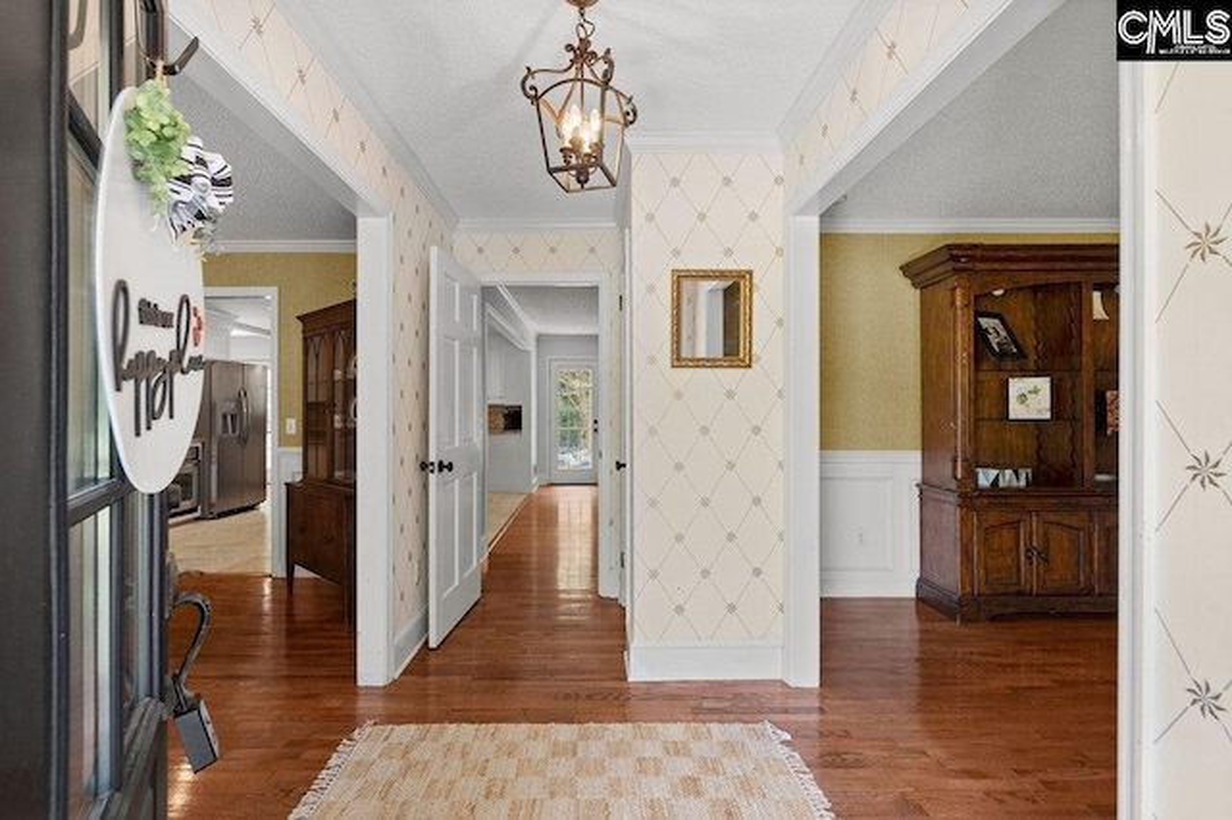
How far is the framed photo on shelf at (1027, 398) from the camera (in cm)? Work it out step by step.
Opposite edges: (1029, 376), (1029, 421)
True size ≈ 25.8 cm
Size in the image = 421 − 376 = 45 px
Focal length ≈ 720 px
Depth = focal length × true size / size in the image = 720 × 25.8 / 45 = 412.8 cm
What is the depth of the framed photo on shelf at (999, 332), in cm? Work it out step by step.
Opposite edges: (981, 311), (1011, 359)
True size ≈ 33.2 cm
Size in the image = √((1011 − 981)² + (359 − 311)²) = 57 px
Depth = focal length × true size / size in the image = 720 × 33.2 / 57 = 419.4 cm
